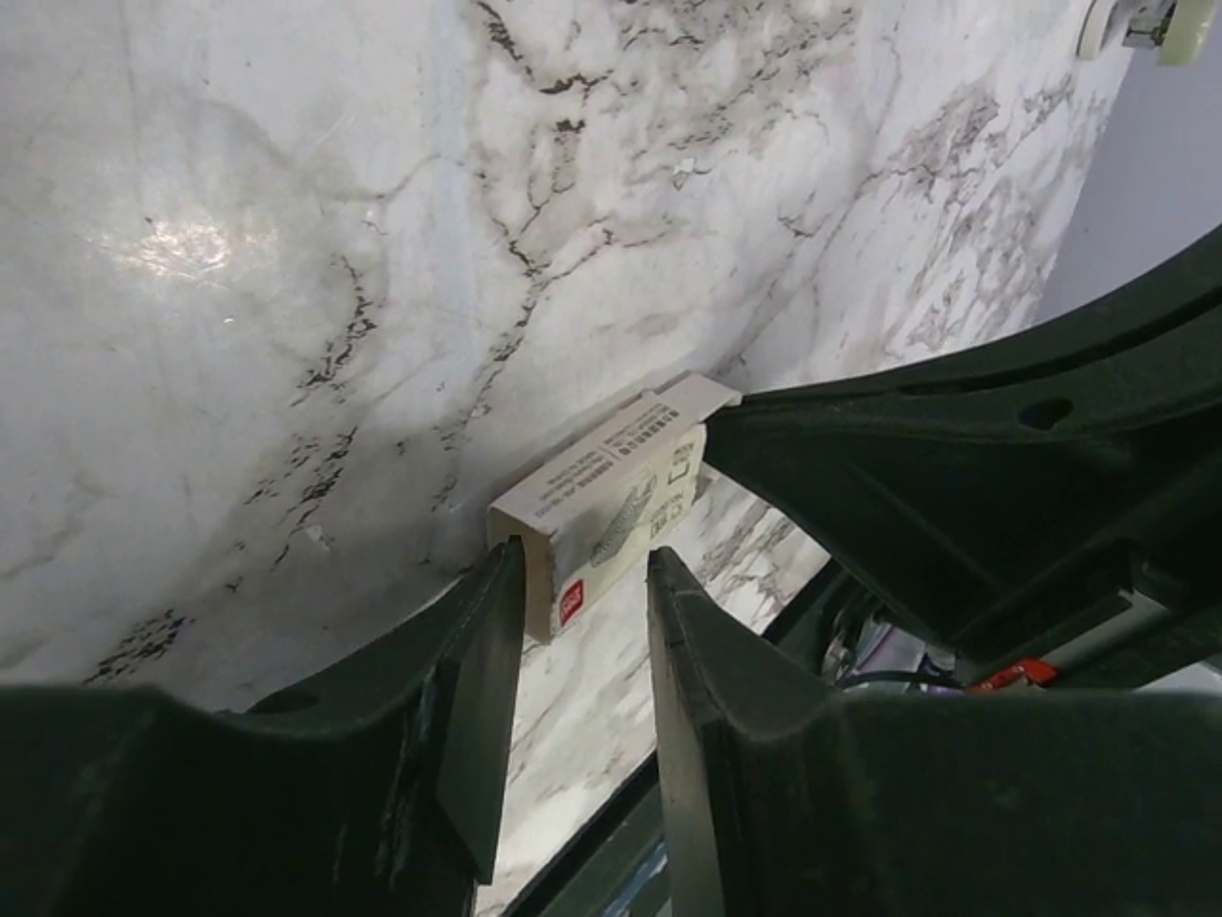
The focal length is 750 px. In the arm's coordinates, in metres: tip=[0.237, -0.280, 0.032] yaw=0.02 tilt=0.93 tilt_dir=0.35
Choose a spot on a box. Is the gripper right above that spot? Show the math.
Box: pixel (587, 516)
Where the gripper would land: (573, 556)
Offset right in the image ≈ 0.004 m
Offset up in the image ≈ 0.008 m
Image right, in the arm's axes = (cos(yaw), sin(yaw)) = (cos(0.02), sin(0.02)) = (1.000, 0.020)
Image up, in the arm's axes = (-sin(yaw), cos(yaw)) = (-0.020, 1.000)
Move = offset right × image right + offset up × image up = 0.004 × (1.000, 0.020) + 0.008 × (-0.020, 1.000) = (0.004, 0.008) m
Target = tip + move = (0.237, -0.280) + (0.004, 0.008) = (0.241, -0.272) m
Length of the move = √(0.004² + 0.008²) = 0.009 m
Lined up (within 0.02 m)? 0.009 < 0.02, so yes
